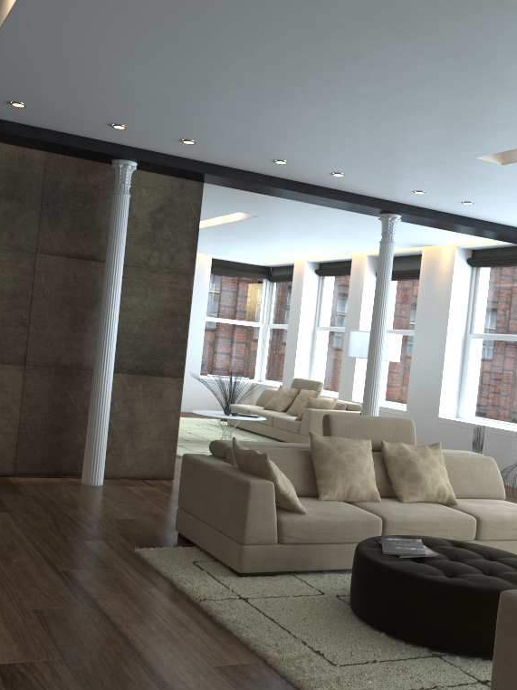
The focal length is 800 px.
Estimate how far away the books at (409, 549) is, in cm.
432.7
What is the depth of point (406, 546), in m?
4.31
